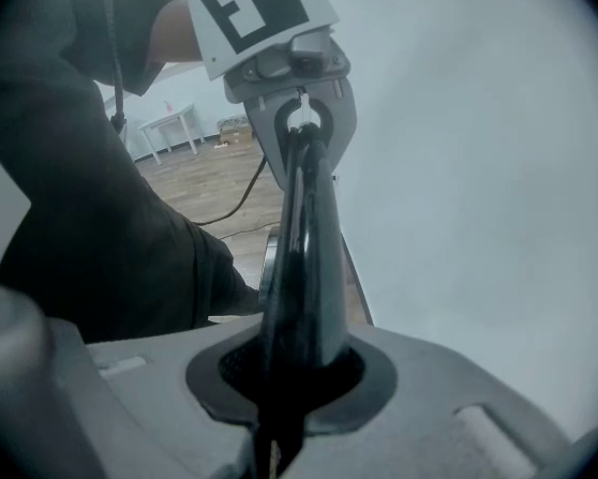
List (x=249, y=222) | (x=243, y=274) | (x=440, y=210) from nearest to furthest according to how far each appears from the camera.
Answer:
(x=440, y=210) < (x=243, y=274) < (x=249, y=222)

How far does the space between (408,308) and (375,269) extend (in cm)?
25.7

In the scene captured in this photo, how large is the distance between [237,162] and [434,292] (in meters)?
2.880

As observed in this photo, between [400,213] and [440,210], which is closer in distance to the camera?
[440,210]

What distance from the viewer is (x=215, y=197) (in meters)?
1.857

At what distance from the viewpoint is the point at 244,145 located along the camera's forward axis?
114.93 inches

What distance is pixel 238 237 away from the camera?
4.549 feet

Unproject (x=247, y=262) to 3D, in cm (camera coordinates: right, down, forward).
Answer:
(-40.8, 18.0, 123.7)

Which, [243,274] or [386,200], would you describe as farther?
[243,274]

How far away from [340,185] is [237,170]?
1.798 m

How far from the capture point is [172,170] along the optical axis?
2.527m

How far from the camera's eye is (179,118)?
2528 millimetres

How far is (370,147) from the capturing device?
2.141 feet

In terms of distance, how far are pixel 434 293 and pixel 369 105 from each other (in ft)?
2.622

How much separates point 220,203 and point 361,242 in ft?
5.387

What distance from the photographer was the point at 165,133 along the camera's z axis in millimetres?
2964

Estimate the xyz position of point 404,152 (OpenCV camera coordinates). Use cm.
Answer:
(36.1, -29.1, 45.2)

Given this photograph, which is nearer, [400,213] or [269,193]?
[400,213]

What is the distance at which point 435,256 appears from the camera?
37.7 cm

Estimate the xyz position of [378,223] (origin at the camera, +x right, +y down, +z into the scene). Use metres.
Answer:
(0.354, -0.069, 0.675)

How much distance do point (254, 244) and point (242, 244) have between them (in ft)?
0.352

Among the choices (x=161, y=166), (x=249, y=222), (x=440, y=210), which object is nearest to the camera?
(x=440, y=210)

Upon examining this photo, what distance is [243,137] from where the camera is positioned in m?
3.123
